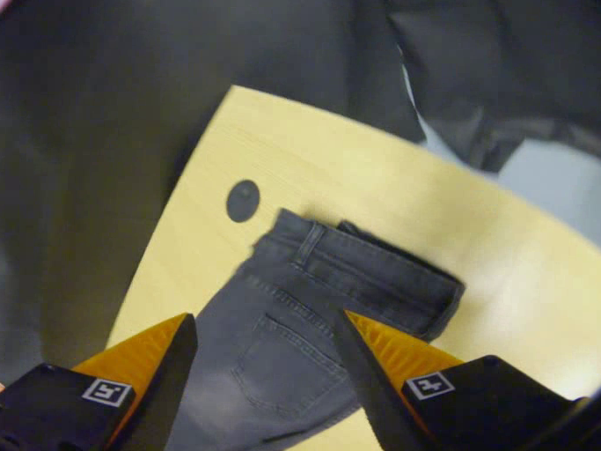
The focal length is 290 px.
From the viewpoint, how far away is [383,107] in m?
0.63

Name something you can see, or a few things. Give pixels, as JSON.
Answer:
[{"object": "jeans", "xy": [312, 303]}]

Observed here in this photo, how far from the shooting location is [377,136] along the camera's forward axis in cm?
26.0

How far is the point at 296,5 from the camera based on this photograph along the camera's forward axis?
0.30 meters

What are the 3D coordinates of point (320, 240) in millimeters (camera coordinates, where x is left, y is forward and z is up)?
(-19, 255, -16)

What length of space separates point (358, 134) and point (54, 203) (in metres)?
0.38

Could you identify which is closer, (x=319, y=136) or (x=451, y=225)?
(x=451, y=225)

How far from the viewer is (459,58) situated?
1.616 ft

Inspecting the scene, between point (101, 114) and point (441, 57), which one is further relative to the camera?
point (441, 57)

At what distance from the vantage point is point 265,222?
1.019 feet

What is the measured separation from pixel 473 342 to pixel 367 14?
60.3 cm

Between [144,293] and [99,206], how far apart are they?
0.19 m

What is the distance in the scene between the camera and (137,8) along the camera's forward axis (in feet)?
0.59

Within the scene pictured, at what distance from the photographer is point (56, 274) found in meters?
0.31

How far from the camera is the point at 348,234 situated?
0.25 m

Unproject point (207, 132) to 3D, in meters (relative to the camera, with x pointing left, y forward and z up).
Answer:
(0.137, 0.384, 0.157)

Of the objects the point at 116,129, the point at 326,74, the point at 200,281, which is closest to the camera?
the point at 116,129

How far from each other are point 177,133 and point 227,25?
18.9 cm
